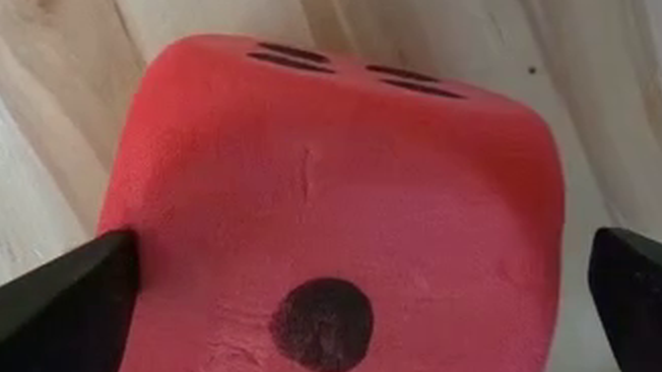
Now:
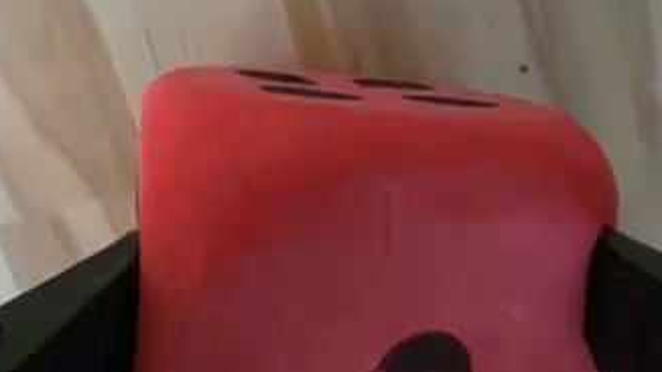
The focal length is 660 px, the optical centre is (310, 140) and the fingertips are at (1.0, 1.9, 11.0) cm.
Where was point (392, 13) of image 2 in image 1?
[406, 24]
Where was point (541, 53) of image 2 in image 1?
[547, 56]
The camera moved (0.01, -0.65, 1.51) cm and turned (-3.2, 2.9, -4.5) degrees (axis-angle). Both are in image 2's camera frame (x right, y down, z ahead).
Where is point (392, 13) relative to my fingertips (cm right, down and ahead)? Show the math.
In image 1: (406, 24)
Lens distortion: small, but the shift is too small to rely on once the turn is undone
Depth by eye ~ 14.8 cm
Right of the camera = (x - centre x) * depth / focal length = (392 - 310) * 14.8 / 660 = 1.8 cm
Down from the camera = (y - centre y) * depth / focal length = (13 - 140) * 14.8 / 660 = -2.8 cm
From the fingertips = (right, down, depth) - fingertips = (1.8, -2.8, 14.8) - (1.0, 1.9, 11.0) = (0.8, -4.7, 3.8) cm
Is that point where the fingertips would close? no
